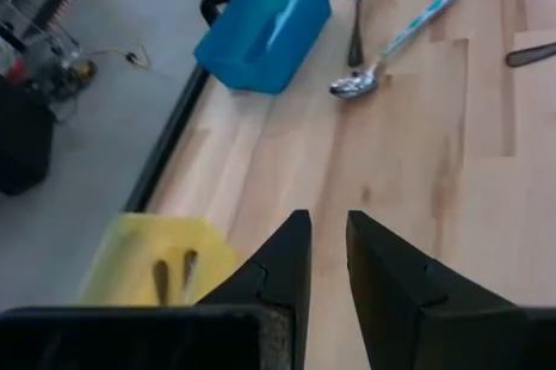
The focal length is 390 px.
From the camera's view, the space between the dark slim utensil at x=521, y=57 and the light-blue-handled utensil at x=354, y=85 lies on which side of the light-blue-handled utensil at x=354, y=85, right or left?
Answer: right
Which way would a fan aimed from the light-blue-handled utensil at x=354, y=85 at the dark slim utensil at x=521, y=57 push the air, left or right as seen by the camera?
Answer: right
